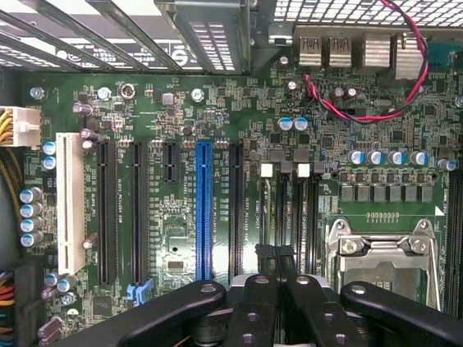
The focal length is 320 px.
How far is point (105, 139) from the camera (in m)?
0.201
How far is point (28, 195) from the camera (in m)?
0.197
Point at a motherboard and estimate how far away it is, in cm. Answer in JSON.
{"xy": [195, 170], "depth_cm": 20.3}
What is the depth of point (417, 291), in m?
0.213
